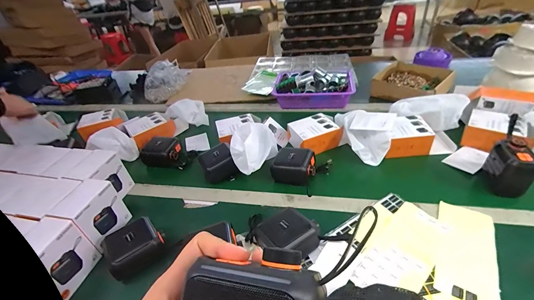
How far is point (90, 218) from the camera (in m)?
0.493
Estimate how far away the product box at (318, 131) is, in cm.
73.3
